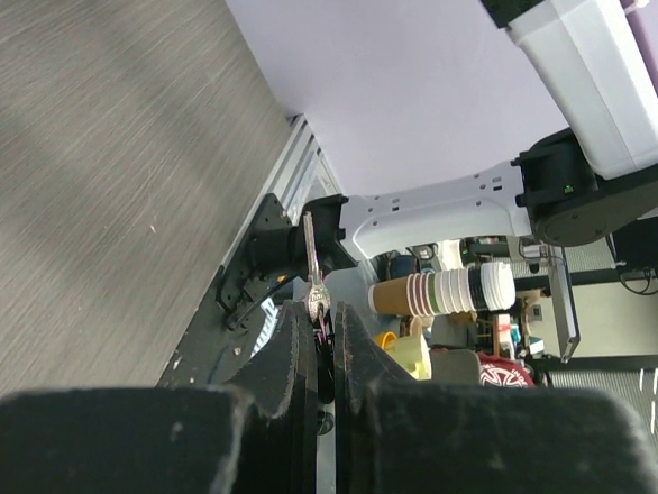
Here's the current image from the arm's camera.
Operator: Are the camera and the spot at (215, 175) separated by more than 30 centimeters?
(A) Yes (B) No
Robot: A
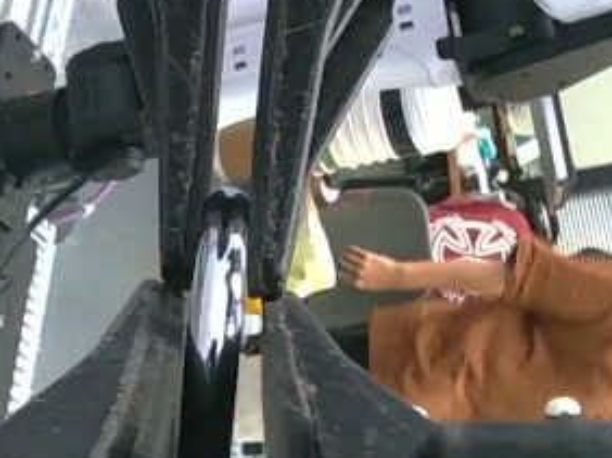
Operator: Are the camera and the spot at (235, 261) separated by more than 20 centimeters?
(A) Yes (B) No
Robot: B
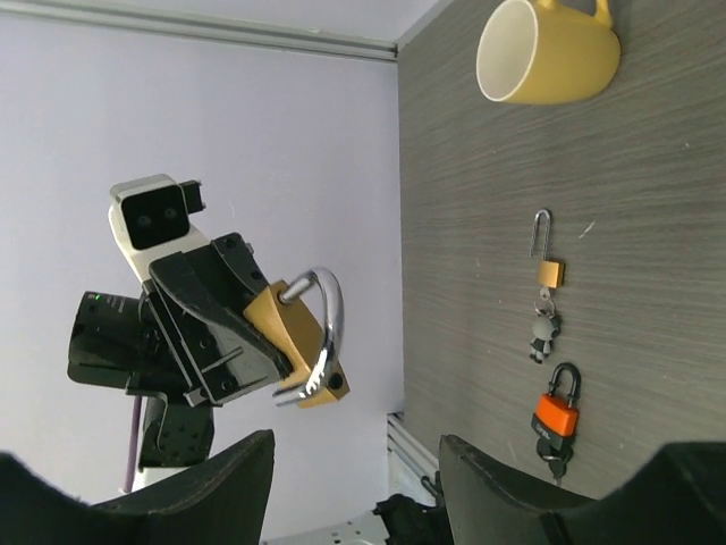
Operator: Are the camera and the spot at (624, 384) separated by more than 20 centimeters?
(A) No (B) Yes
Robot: B
